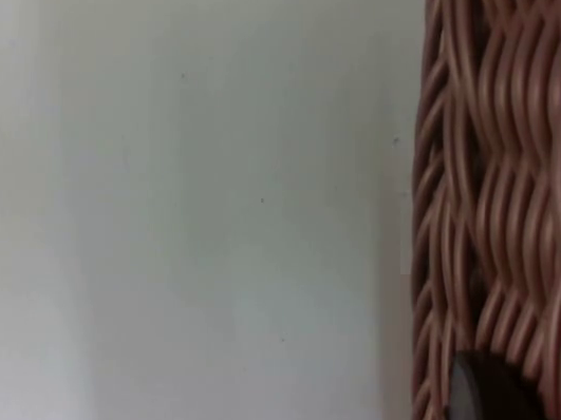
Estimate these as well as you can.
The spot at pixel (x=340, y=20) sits 23.5 centimeters from the camera.
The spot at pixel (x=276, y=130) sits 22.6 centimeters from the camera.
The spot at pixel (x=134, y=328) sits 20.8 centimeters from the camera.
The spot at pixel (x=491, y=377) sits 12.8 centimeters from the camera.
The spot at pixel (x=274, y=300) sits 22.7 centimeters from the camera.
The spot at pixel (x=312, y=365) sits 23.4 centimeters from the camera.
